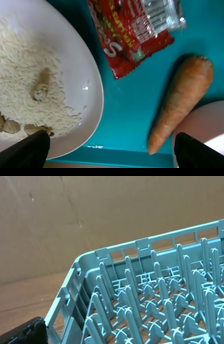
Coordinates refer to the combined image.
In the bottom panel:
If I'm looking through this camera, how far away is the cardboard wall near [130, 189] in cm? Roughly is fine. 54
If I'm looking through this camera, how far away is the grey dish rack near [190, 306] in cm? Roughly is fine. 33
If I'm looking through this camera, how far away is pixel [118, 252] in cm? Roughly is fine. 47
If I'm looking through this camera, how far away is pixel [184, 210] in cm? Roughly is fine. 55
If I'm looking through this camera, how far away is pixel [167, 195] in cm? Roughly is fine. 54
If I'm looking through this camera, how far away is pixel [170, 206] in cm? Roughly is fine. 55
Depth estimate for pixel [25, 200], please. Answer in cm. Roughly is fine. 59
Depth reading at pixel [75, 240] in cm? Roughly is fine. 63
